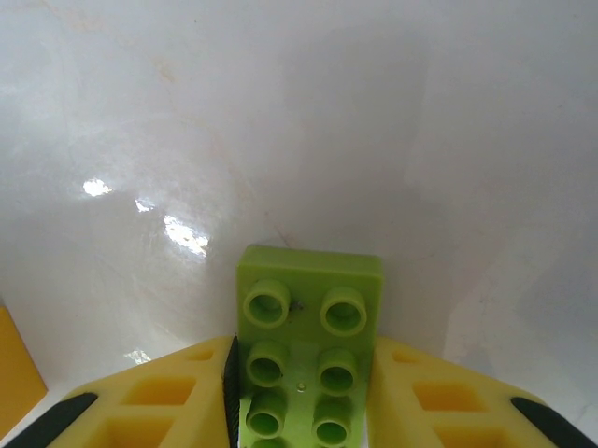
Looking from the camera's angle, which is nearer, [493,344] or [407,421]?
[407,421]

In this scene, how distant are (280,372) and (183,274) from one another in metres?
0.034

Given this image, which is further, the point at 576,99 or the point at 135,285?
the point at 135,285

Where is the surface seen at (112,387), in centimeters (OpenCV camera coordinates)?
(-3.4, 3.0, 6.6)

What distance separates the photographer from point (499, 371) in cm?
9.1

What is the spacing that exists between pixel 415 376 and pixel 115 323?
0.079 m

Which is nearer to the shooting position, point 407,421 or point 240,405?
point 407,421

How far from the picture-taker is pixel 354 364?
0.081m

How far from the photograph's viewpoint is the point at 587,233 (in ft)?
0.252

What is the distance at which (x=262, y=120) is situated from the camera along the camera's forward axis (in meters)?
0.077

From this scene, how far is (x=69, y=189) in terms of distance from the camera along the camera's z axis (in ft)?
0.291

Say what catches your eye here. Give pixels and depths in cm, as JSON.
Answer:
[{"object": "lime green brick", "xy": [308, 317], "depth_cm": 8.1}]

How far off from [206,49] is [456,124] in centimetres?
5.3

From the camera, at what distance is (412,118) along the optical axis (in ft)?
0.241

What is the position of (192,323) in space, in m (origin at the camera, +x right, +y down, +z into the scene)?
(-0.028, 0.026, 0.097)

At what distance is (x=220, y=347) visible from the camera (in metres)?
0.084

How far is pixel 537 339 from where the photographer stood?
8.7cm
